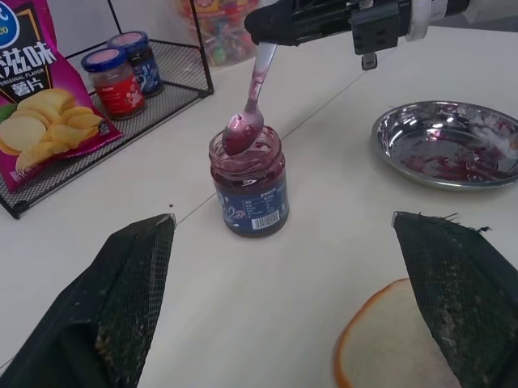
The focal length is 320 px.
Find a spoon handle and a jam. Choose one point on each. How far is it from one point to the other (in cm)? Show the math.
Spoon handle: pixel (267, 48), depth ≈ 22.3 cm
Jam: pixel (248, 178), depth ≈ 22.4 cm
Offset across the image ≈ 9.2 cm
Depth offset = 22.4 - 22.3 = 0.1 cm
Distance = √(offset across the image² + depth offset²) = √(9.2² + 0.1²) = 9.2 cm
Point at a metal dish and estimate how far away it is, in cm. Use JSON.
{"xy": [450, 145], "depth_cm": 31.3}
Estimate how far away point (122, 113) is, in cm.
44.5
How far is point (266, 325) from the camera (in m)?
0.213
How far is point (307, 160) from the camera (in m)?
0.338
